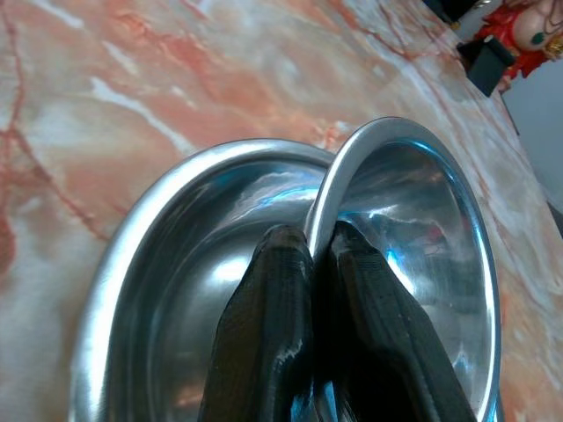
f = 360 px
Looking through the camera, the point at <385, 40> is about 460 millimetres away.
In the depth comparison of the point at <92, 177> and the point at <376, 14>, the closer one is the point at <92, 177>.
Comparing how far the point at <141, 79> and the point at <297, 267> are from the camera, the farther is the point at <141, 79>.
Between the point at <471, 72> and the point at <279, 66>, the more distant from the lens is the point at <471, 72>.
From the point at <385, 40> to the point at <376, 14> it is 57 millimetres.
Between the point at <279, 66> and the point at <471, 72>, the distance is 490 millimetres.
